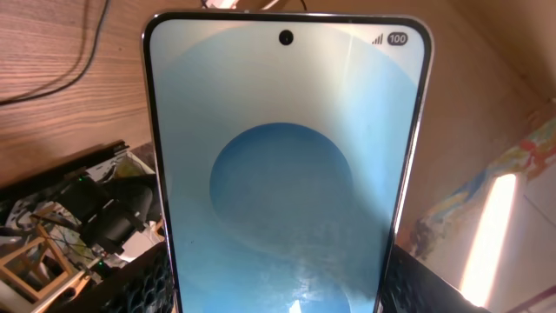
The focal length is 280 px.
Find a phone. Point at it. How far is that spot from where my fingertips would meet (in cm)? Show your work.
Where the fingertips would meet: pixel (275, 257), depth ≈ 9.5 cm
Phone: pixel (287, 91), depth ≈ 7.3 cm
Ahead = object depth − fingertip depth = 7.3 − 9.5 = -2.2 cm
Right of the fingertips ≈ 0.3 cm
Down from the fingertips ≈ -5.1 cm
Straight-line distance = √(ahead² + right² + down²) = √((-2.2)² + 0.3² + (-5.1)²) = 5.6 cm
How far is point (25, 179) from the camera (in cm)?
41.6
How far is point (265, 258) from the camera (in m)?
0.09
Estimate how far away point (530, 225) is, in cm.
203.0
